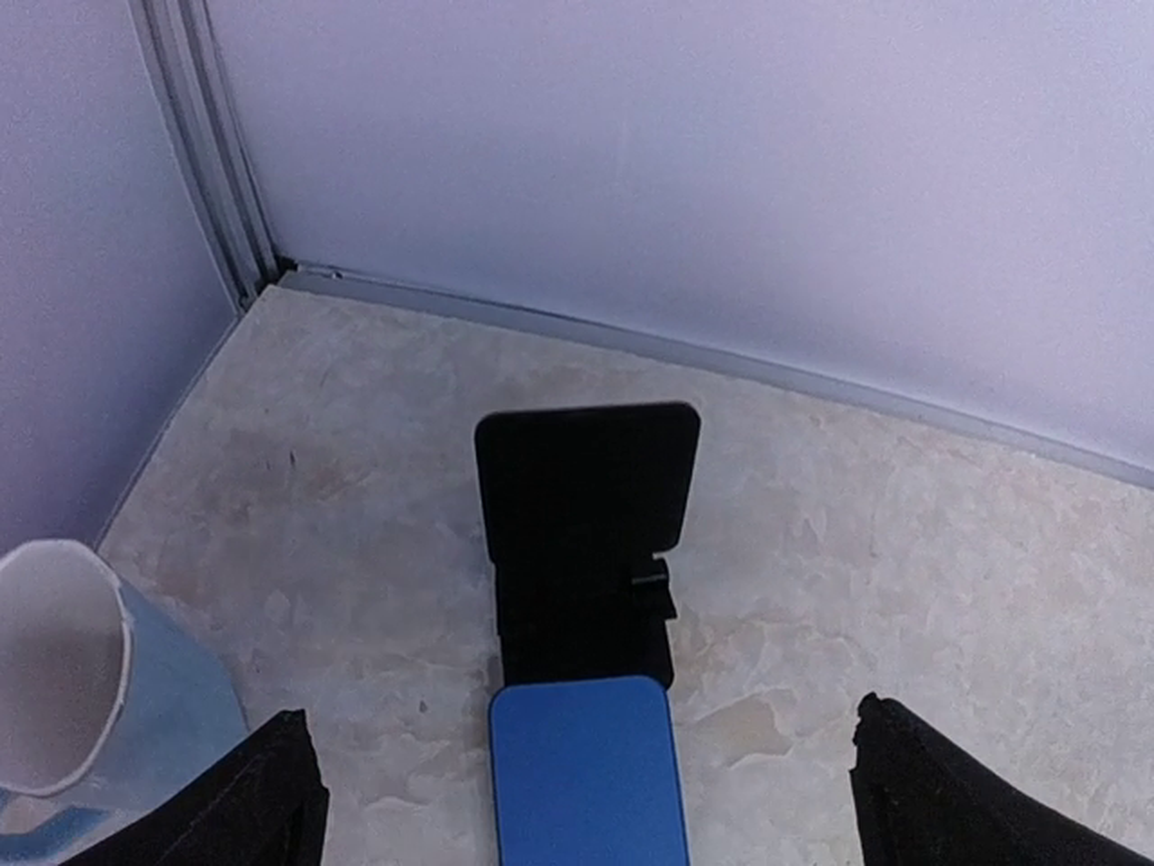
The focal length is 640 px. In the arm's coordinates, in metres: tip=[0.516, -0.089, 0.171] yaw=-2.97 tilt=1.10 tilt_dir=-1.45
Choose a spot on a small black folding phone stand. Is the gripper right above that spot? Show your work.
Small black folding phone stand: pixel (583, 486)
Where the gripper would land: (551, 803)
Gap right in the image ≈ 0.006 m
Gap up in the image ≈ 0.090 m
Image right, in the arm's axes = (cos(yaw), sin(yaw)) = (cos(-2.97), sin(-2.97)) = (-0.985, -0.171)
Image up, in the arm's axes = (-sin(yaw), cos(yaw)) = (0.171, -0.985)
Move = gap right × image right + gap up × image up = 0.006 × (-0.985, -0.171) + 0.090 × (0.171, -0.985) = (0.009, -0.090) m
Goal = tip + move = (0.516, -0.089) + (0.009, -0.090) = (0.525, -0.179) m
Distance to move = √(0.009² + (-0.090)²) = 0.090 m
Lined up (within 0.02 m)? 0.090 ≥ 0.02, so no
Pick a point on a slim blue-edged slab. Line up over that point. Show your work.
Slim blue-edged slab: pixel (586, 789)
Where the gripper would land: (551, 803)
Gap right in the image ≈ 0.013 m
Gap up in the image ≈ 0.006 m
Image right, in the arm's axes = (cos(yaw), sin(yaw)) = (cos(-2.97), sin(-2.97)) = (-0.985, -0.171)
Image up, in the arm's axes = (-sin(yaw), cos(yaw)) = (0.171, -0.985)
Move = gap right × image right + gap up × image up = 0.013 × (-0.985, -0.171) + 0.006 × (0.171, -0.985) = (-0.012, -0.008) m
Goal = tip + move = (0.516, -0.089) + (-0.012, -0.008) = (0.504, -0.097) m
Distance to move = √((-0.012)² + (-0.008)²) = 0.014 m
Already lined up (within 0.02 m)? 0.014 < 0.02, so yes
